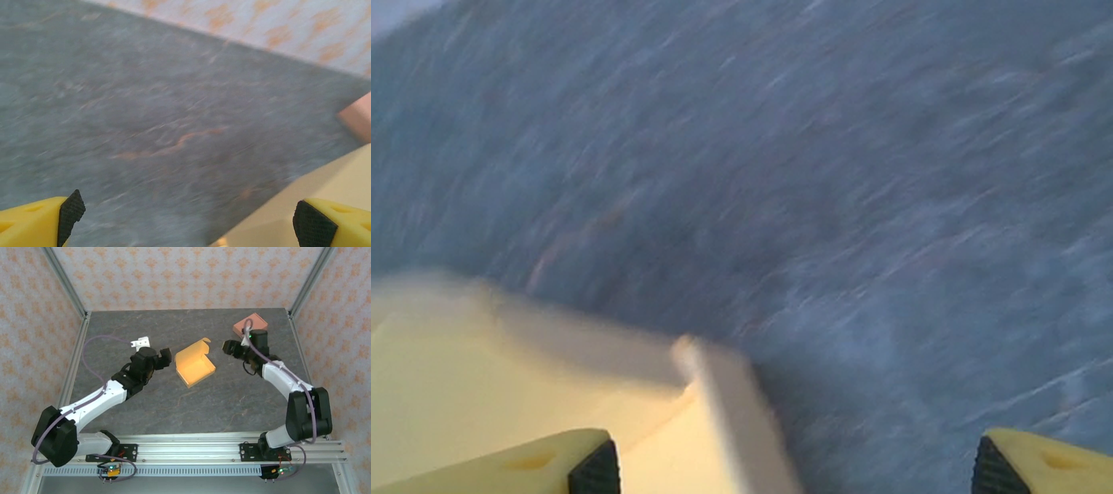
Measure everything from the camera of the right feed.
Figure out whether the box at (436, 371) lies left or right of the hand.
left
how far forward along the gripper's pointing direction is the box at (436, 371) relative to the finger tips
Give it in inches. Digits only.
2.9
